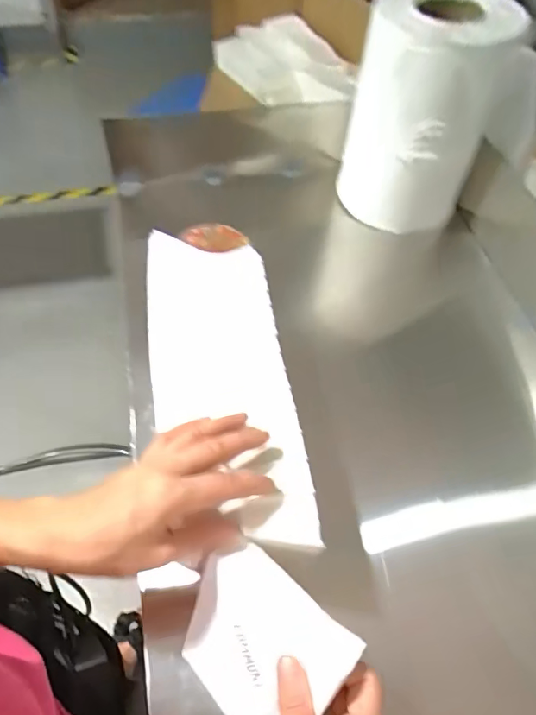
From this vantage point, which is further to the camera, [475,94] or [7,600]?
[475,94]

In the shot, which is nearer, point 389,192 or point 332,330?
point 389,192

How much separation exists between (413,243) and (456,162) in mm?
113

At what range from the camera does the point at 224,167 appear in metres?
0.792

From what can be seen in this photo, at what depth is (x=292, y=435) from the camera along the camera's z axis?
378 millimetres

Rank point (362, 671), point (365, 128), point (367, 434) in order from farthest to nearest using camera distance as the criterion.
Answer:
point (367, 434), point (365, 128), point (362, 671)

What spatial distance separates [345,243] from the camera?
0.784 m

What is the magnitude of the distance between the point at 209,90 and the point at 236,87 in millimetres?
128

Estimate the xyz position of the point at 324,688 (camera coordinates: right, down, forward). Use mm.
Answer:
(36, 208, 282)

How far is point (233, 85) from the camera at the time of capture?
2.171 metres

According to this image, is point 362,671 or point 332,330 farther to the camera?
point 332,330

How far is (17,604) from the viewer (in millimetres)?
411

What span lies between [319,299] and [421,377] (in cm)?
21.9

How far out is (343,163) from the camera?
2.479 feet

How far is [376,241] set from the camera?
77.0 centimetres

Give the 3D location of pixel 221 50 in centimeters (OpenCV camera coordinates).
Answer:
(-18.4, -113.6, 199.3)

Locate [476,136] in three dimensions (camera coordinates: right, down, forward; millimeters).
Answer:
(263, -274, 676)

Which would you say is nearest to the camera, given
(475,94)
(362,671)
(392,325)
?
(362,671)

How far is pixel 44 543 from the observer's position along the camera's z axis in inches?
10.62

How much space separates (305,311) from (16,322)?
4.897ft

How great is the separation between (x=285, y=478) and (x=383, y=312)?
544 mm

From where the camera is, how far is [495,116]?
659 mm

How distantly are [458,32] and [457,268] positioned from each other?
0.296m
